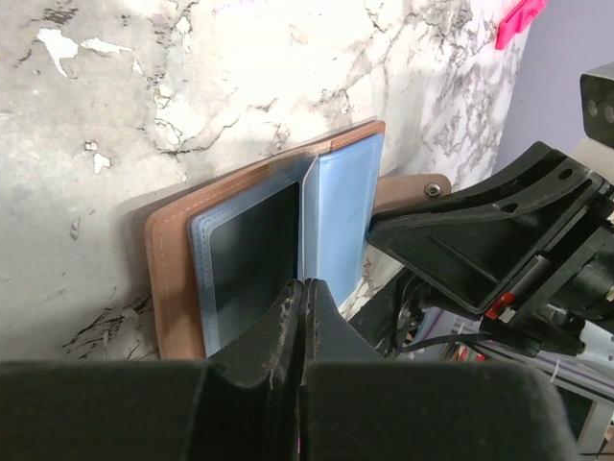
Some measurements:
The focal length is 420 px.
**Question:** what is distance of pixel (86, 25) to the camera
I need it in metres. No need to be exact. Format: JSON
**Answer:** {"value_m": 0.10}

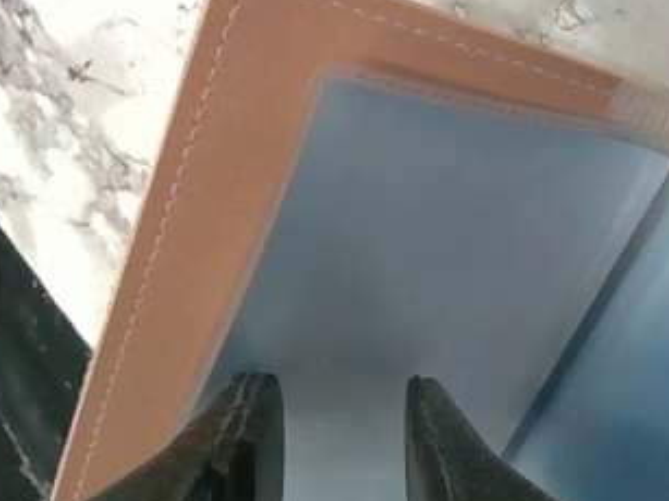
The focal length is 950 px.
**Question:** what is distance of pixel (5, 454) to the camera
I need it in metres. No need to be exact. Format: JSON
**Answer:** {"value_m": 0.35}

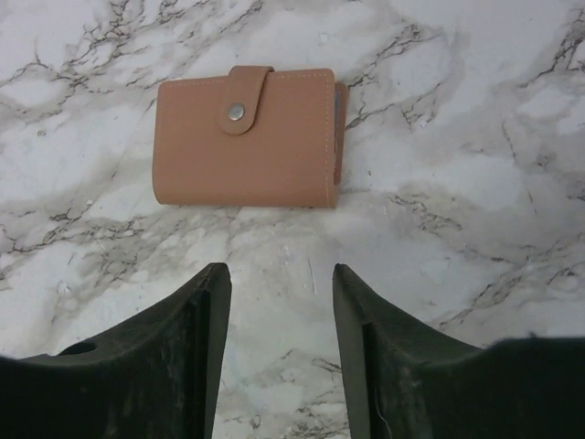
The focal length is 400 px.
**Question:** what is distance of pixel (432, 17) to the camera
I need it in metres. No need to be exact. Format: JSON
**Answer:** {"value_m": 0.22}

